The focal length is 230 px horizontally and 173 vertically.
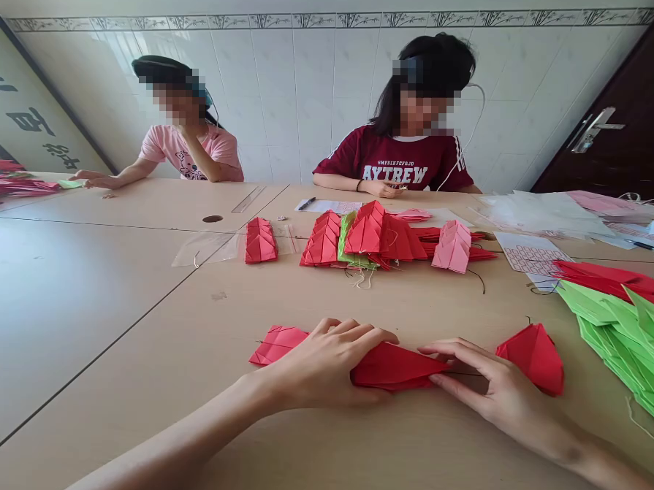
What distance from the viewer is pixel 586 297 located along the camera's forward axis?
1.072 feet

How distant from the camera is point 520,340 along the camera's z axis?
0.286m

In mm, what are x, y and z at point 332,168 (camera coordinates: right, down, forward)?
(22, -396, 893)

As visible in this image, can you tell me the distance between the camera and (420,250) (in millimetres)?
447

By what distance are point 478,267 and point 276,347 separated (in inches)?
16.33

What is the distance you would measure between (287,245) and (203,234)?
215 mm

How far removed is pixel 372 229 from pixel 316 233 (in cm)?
12.6

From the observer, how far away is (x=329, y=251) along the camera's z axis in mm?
435

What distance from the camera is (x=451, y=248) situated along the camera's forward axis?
17.95 inches

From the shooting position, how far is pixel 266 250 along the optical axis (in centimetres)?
46.5

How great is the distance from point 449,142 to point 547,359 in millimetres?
899

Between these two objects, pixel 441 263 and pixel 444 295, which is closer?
pixel 444 295

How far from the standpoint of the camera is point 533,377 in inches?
9.93

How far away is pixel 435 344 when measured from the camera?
0.243 meters

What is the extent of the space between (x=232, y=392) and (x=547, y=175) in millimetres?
2646

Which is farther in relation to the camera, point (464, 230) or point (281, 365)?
point (464, 230)

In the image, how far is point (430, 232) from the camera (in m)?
0.532

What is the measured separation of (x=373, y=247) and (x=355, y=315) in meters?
0.149

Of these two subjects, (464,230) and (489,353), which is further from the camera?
(464,230)

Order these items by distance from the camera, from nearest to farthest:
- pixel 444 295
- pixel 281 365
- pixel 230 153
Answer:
pixel 281 365, pixel 444 295, pixel 230 153

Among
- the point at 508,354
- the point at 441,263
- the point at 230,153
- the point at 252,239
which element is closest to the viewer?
the point at 508,354

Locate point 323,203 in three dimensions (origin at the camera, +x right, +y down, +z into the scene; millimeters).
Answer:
(-10, -181, 754)

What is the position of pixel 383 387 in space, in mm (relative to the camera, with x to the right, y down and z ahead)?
(56, 186, 229)
